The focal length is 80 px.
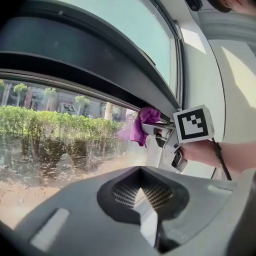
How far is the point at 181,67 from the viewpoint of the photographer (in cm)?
39.8

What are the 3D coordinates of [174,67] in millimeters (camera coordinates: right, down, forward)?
(340, -468, 417)

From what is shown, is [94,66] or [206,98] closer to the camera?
[94,66]

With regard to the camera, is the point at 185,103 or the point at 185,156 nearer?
the point at 185,156

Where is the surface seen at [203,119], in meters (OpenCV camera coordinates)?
(0.147, -0.018, 0.106)

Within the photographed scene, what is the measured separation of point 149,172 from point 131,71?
19.5cm

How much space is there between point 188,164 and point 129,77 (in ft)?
1.951

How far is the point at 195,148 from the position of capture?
0.464ft

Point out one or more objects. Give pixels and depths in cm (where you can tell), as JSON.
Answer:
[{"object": "cloth", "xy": [139, 131], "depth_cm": 25.9}, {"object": "glass", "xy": [53, 140]}]

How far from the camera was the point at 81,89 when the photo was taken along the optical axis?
165 mm

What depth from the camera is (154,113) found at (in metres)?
0.243

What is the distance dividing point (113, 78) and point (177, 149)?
22.0 cm

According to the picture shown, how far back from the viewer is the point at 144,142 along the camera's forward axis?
0.263 m

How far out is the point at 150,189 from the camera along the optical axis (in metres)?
0.077

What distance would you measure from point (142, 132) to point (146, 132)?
13mm

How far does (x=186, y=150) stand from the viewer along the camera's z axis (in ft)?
0.519

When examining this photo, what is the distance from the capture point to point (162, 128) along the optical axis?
0.189m

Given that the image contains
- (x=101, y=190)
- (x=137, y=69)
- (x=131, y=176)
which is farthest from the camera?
(x=137, y=69)
